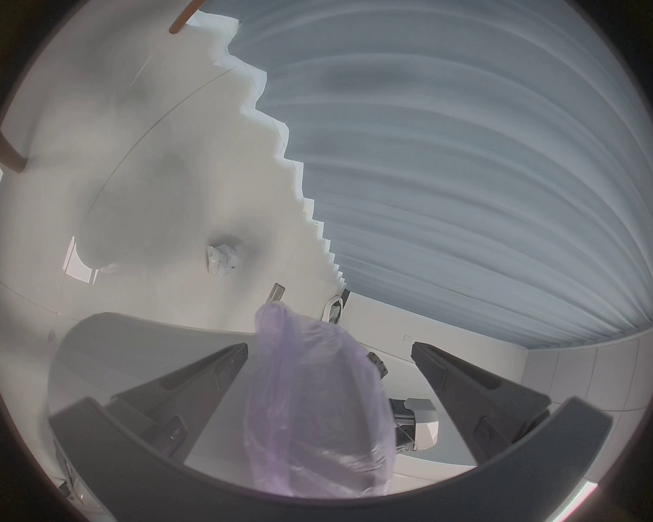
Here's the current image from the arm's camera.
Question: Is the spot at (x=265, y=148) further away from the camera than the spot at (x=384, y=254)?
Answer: No

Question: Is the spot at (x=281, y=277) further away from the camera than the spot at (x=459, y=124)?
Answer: Yes

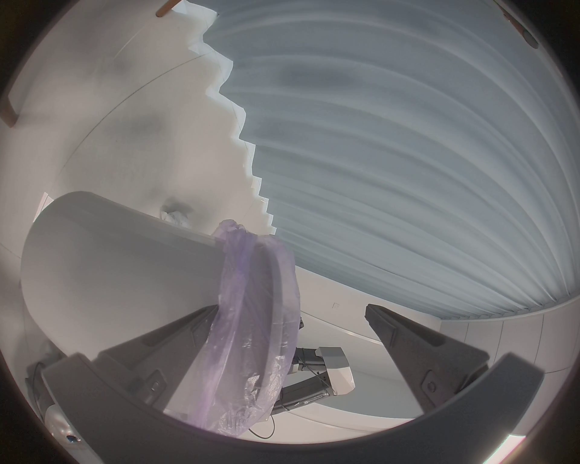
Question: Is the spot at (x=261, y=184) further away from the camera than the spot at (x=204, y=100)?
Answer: Yes

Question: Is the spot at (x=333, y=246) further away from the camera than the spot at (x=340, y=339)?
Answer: No

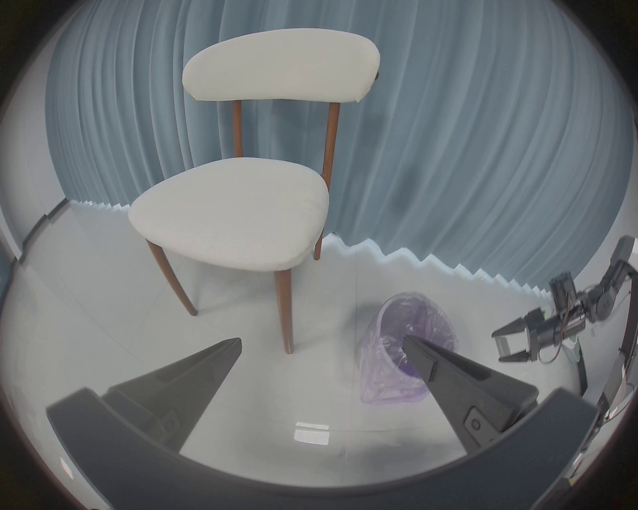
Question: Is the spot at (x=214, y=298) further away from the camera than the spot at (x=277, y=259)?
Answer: Yes

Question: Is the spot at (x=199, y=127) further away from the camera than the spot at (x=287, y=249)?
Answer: Yes

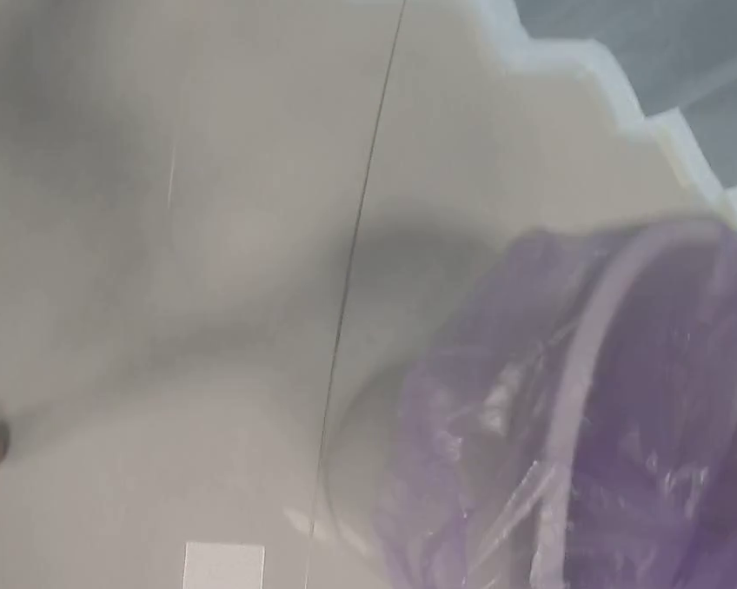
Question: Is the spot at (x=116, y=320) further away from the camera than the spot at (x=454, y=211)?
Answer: No

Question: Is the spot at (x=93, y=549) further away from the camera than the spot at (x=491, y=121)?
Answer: No

